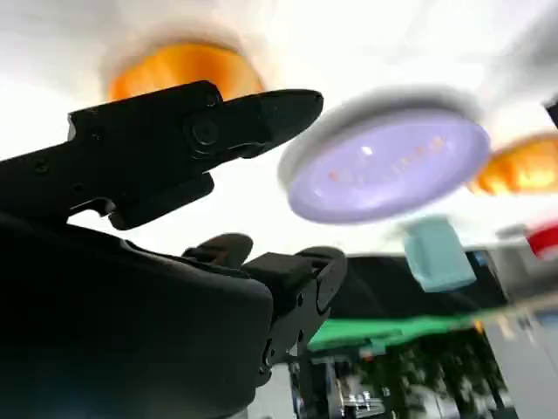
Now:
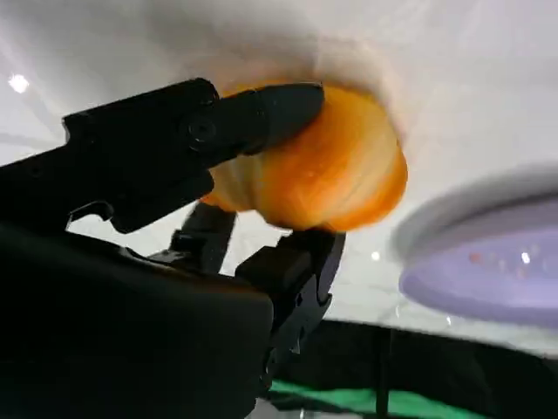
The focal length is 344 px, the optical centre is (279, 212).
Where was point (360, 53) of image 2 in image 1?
[236, 47]
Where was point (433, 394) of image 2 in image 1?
[335, 310]
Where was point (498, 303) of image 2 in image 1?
[354, 208]
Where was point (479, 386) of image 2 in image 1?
[365, 295]
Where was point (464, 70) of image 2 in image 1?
[293, 53]
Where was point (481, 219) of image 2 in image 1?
[325, 143]
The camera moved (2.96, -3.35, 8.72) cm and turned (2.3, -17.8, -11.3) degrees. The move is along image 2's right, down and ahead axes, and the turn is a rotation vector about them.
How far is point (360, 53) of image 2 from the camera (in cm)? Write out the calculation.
In image 1: (236, 47)
Lens distortion: small
Without the rotation = (236, 47) rotated by (-2.3, 17.8, 11.3) degrees = (375, 65)
Disparity in x = 375 − 360 = 15 px
Pixels from centre = 375 − 279 = 96 px
Depth = (focal length × move right − pixels from centre × move ahead) / disparity = (344 × 2.96 − 96 × 8.72) / 15 = (1018.24 − 837.12) / 15 = 181.12 / 15 = 12.1 cm
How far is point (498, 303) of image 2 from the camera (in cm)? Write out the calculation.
In image 1: (354, 208)
Lens distortion: small
Without the rotation = (354, 208) rotated by (-2.3, 17.8, 11.3) degrees = (476, 250)
Disparity in y = 250 − 303 = -53 px
Pixels from centre = 250 − 212 = 38 px
Depth = (focal length × move down − pixels from centre × move ahead) / disparity = (344 × (-3.35) − 38 × 8.72) / (-53) = (-1152.4 − 331.36) / (-53) = -1483.76 / (-53) = 28.0 cm
